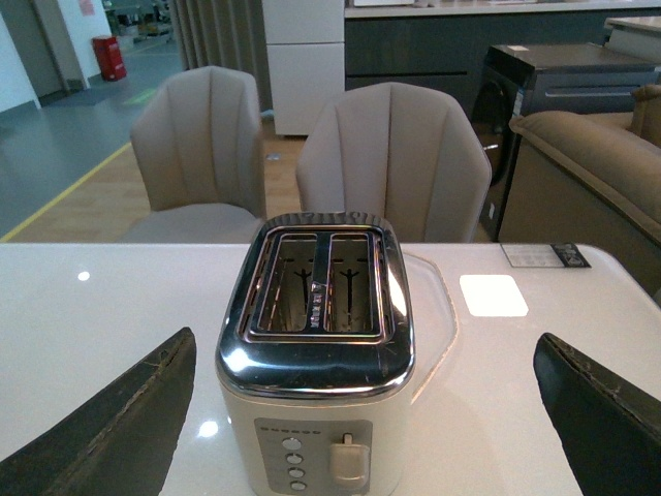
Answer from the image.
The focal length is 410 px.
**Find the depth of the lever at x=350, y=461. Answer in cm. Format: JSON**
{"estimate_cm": 29.9}

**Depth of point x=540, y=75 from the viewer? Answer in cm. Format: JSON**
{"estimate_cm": 172.9}

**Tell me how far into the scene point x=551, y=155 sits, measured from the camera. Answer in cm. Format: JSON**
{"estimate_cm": 149.7}

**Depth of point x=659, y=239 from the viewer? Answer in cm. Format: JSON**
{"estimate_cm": 101.9}

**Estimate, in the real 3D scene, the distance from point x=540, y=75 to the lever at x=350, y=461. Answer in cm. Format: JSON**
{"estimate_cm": 190.5}

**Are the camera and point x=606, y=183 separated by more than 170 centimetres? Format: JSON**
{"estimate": false}

